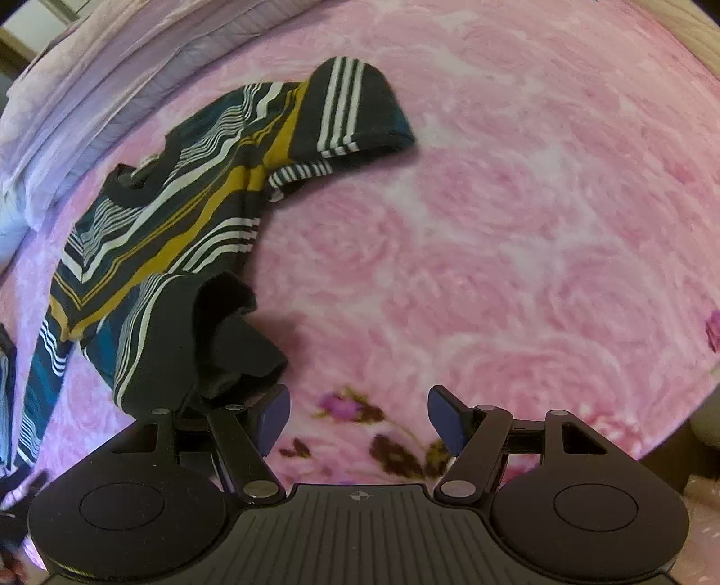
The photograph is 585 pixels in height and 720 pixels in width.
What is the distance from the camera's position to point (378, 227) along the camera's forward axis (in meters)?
0.316

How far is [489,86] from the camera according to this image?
322mm

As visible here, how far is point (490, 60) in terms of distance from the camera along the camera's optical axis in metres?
0.329

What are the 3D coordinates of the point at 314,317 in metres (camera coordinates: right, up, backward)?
(-0.036, -0.004, -0.315)

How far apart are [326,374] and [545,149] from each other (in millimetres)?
322

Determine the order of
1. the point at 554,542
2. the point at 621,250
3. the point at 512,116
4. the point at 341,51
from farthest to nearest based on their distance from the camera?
the point at 341,51
the point at 512,116
the point at 621,250
the point at 554,542

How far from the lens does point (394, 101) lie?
31.8 cm

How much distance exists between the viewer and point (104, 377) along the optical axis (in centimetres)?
36.6

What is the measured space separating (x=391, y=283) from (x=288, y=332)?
4.18 inches

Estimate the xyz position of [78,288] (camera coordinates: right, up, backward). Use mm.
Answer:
(-451, 41, -427)

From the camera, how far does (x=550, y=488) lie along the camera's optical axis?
2.10 inches

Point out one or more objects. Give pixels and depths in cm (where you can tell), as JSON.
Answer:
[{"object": "striped sweater", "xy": [180, 234], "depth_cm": 36.4}, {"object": "striped shirt", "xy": [180, 212], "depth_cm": 37.8}, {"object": "pink rose-patterned blanket", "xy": [517, 234], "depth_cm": 28.1}, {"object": "pale lilac quilt", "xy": [90, 85]}]

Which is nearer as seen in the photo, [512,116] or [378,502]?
[378,502]

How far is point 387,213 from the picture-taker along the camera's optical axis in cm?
31.7

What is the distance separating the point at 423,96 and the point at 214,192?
0.267 m

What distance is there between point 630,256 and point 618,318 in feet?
0.212

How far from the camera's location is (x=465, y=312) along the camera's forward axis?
0.917ft

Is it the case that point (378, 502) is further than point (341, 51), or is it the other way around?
point (341, 51)
